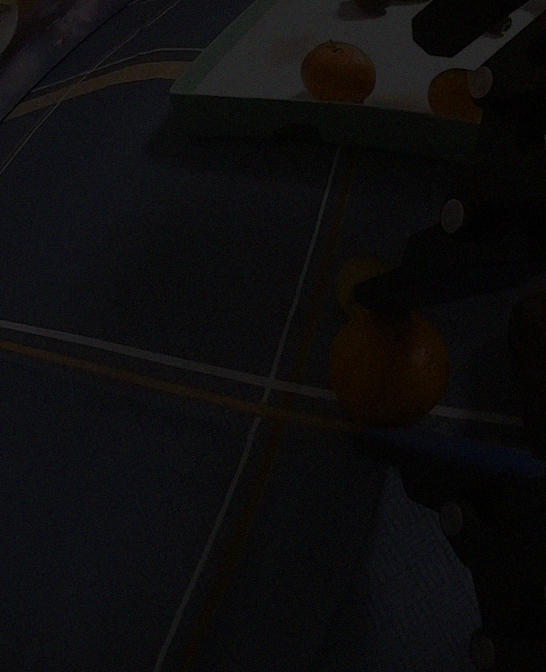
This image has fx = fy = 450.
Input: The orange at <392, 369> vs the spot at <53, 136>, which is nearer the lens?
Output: The orange at <392, 369>
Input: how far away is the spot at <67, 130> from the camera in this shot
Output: 0.256 m
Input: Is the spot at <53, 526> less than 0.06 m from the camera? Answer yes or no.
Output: No
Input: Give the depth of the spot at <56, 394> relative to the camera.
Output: 0.157 m
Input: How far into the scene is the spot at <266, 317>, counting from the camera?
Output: 0.159 m
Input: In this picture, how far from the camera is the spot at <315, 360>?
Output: 0.148 m
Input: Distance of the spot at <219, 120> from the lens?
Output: 0.207 m
